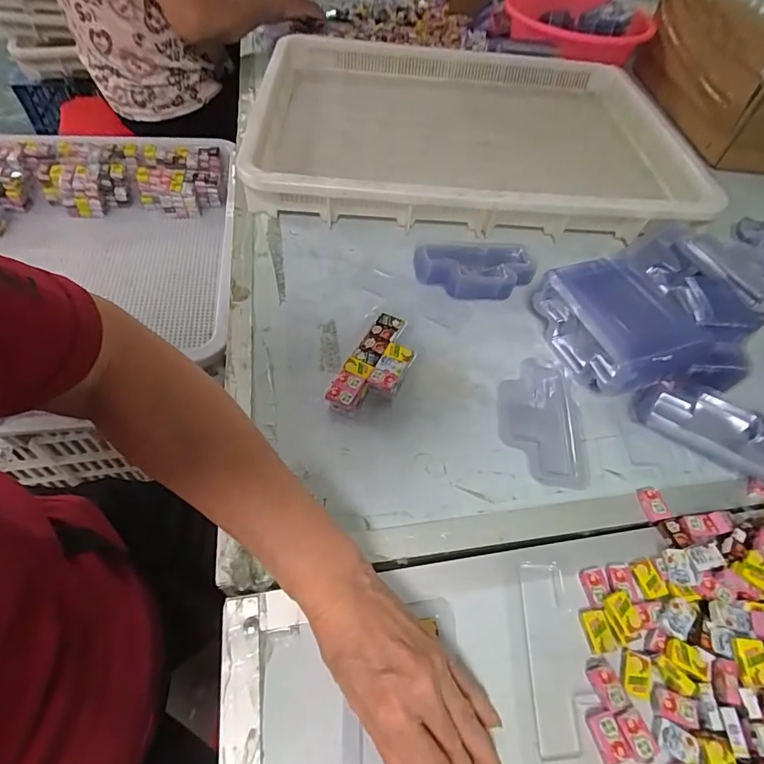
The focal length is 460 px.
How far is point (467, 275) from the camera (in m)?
0.52
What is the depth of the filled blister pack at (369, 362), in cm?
43.6
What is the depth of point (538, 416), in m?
0.43
